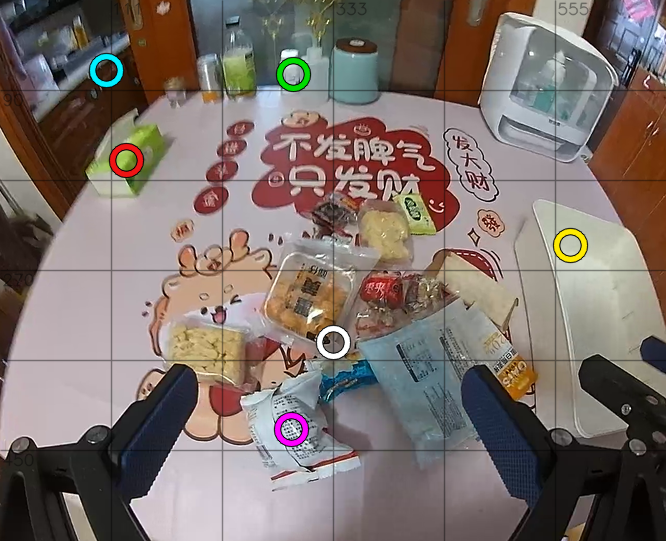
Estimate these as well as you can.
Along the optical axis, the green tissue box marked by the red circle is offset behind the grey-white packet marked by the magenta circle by 0.177m.
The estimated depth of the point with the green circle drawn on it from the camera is 0.587m.
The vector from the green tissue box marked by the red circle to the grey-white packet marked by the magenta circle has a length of 0.469m.
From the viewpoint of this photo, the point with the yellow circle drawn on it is 0.416m away.
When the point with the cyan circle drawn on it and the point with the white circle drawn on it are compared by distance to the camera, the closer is the point with the white circle drawn on it.
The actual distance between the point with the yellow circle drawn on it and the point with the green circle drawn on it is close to 0.627m.
